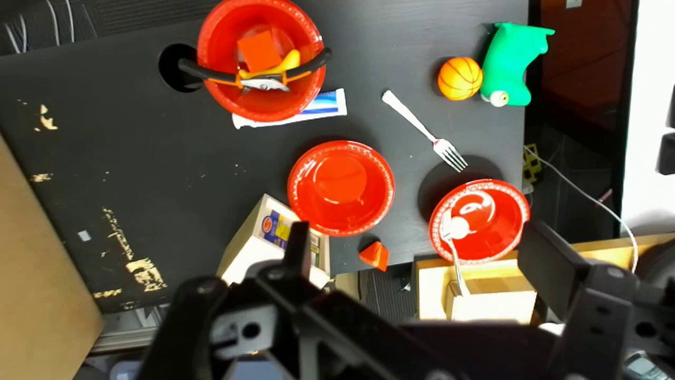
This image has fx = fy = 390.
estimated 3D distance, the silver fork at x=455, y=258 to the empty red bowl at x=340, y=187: 9.7 inches
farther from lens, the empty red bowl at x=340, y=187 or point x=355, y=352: the empty red bowl at x=340, y=187
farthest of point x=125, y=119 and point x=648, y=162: point x=648, y=162
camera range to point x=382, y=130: 25.6 inches
